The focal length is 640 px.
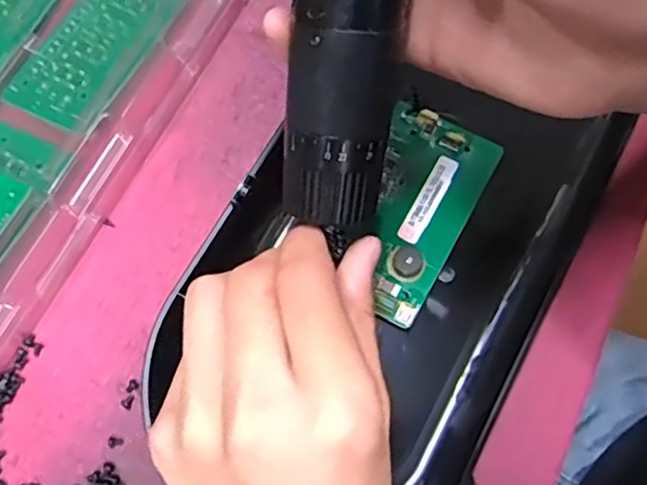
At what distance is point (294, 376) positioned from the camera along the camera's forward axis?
0.175 meters

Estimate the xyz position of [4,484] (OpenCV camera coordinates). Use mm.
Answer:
(-145, 110, 278)

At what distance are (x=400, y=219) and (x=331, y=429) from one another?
0.166 m

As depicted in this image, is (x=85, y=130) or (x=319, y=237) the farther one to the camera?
(x=85, y=130)

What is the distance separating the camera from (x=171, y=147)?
335 millimetres

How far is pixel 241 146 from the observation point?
1.105 feet

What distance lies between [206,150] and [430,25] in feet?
0.546

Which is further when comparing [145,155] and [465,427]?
[145,155]

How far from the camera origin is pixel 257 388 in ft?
0.569

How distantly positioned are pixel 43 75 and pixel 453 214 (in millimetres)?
231

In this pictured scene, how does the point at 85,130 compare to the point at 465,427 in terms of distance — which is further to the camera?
the point at 85,130

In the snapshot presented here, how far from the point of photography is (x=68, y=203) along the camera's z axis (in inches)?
11.98

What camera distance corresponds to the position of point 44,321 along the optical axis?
0.304m

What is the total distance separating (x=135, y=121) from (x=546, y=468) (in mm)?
265

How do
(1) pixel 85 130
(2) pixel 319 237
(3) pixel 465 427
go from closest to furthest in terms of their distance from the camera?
1. (2) pixel 319 237
2. (3) pixel 465 427
3. (1) pixel 85 130

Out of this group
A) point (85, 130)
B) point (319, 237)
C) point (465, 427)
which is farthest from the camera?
point (85, 130)

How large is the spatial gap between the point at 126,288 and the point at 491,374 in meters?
0.180

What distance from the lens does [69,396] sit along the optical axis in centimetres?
29.4

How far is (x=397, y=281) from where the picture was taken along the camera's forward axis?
0.997 feet

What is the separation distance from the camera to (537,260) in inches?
12.07

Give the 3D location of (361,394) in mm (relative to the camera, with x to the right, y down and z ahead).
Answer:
(10, 41, 171)

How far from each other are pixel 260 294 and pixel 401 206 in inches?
5.68

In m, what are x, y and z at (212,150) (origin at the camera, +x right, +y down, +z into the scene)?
(-0.060, -0.049, 0.337)
